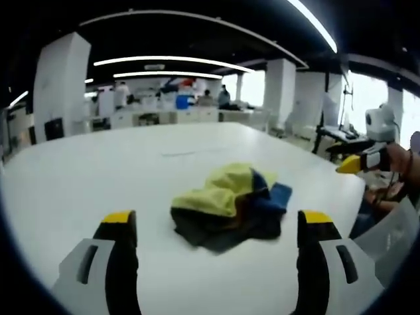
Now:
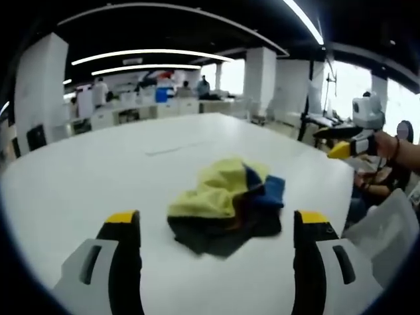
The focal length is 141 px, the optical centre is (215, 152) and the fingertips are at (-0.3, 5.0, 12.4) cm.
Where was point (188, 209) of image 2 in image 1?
[191, 202]
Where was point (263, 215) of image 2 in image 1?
[264, 219]
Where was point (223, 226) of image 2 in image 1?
[221, 225]
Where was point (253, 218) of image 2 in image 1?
[253, 220]
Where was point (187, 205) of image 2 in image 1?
[191, 198]
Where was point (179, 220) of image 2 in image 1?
[181, 212]
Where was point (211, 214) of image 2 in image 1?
[213, 211]
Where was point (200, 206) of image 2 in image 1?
[203, 201]
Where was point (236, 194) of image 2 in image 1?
[240, 195]
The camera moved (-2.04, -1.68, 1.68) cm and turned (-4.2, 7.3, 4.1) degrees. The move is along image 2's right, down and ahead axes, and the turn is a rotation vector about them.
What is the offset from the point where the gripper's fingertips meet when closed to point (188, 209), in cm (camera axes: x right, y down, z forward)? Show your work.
In image 1: (191, 202)
Lens distortion: small
Without the rotation = (191, 202) rotated by (4.2, -7.3, -4.1) degrees = (176, 194)
Parallax in y = 194 - 209 = -15 px
Pixels from centre = 194 - 152 = 42 px
Depth = (focal length * move down - pixels from centre * move ahead) / parallax = (141 * (-1.68) - 42 * 1.68) / (-15) = (-236.88 - 70.56) / (-15) = -307.44 / (-15) = 20.5 cm
Right of the camera: about -4.3 cm
Down from the camera: about 8.8 cm
Offset = (right, down, depth) - fingertips = (-4.3, 8.8, 20.5) - (-0.3, 5.0, 12.4) = (-4.0, 3.8, 8.1) cm
Between the fingers? no
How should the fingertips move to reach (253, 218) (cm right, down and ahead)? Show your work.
In image 1: (253, 220)
Lens distortion: significant, but it mostly cancels in the depth
Without the rotation = (253, 220) rotated by (4.2, -7.3, -4.1) degrees = (238, 204)
Parallax in x = 238 - 253 = -15 px
Pixels from centre = 238 - 215 = 23 px
Depth = (focal length * move right - pixels from centre * move ahead) / parallax = (141 * (-2.04) - 23 * 1.68) / (-15) = (-287.64 - 38.64) / (-15) = -326.28 / (-15) = 21.8 cm
Right of the camera: about 6.5 cm
Down from the camera: about 11.3 cm
Offset = (right, down, depth) - fingertips = (6.5, 11.3, 21.8) - (-0.3, 5.0, 12.4) = (6.8, 6.3, 9.4) cm
Between the fingers? no
